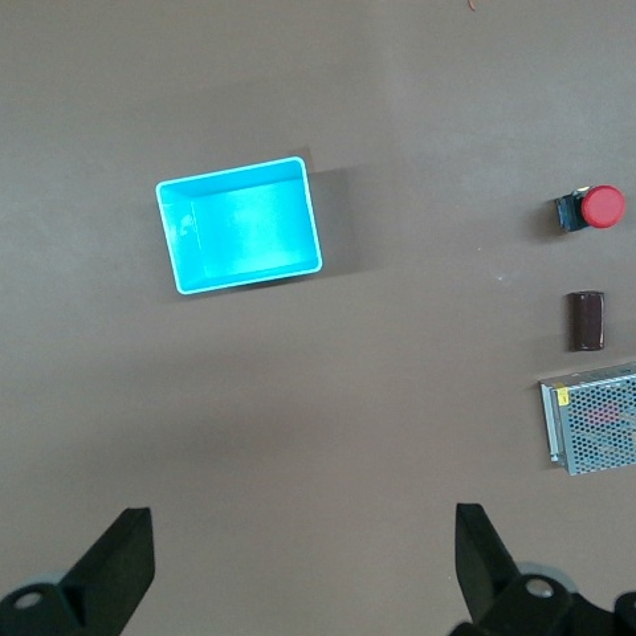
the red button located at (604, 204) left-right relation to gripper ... right
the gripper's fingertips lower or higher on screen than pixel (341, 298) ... lower
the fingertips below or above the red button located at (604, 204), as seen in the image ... below
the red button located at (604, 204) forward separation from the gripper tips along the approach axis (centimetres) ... 31.4
